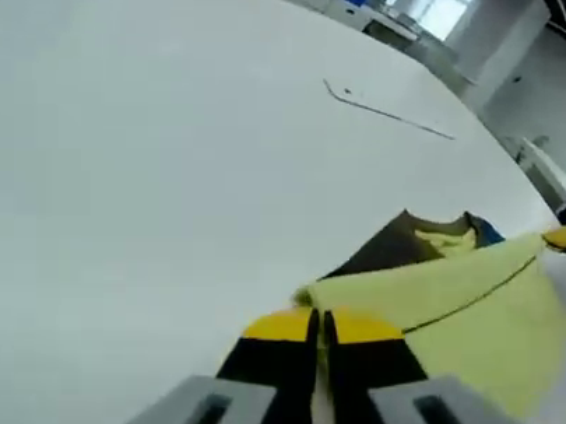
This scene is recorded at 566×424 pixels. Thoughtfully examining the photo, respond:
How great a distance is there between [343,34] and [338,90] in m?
0.46

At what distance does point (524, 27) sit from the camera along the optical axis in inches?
100.91

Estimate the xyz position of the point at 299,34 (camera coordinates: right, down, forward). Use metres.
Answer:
(0.026, -0.354, 0.514)

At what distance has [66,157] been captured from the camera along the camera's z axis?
0.493 feet

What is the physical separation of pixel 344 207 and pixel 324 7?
2.30m

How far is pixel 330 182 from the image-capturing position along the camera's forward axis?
0.24 meters

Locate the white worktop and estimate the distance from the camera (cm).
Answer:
[95,136], 17.0 cm

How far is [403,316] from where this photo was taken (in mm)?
149

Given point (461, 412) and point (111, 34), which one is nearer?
point (461, 412)

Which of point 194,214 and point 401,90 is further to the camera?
point 401,90

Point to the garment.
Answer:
(473, 305)

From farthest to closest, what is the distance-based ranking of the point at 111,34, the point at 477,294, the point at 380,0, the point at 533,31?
1. the point at 380,0
2. the point at 533,31
3. the point at 111,34
4. the point at 477,294

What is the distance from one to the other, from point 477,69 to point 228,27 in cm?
442.1

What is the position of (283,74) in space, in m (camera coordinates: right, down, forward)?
(-0.003, -0.172, 0.344)

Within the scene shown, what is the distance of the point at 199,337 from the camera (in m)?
0.13

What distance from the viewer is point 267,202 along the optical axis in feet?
0.66

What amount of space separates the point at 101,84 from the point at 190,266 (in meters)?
0.18

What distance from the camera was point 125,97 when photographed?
0.675 ft

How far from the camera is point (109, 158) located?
6.53 inches
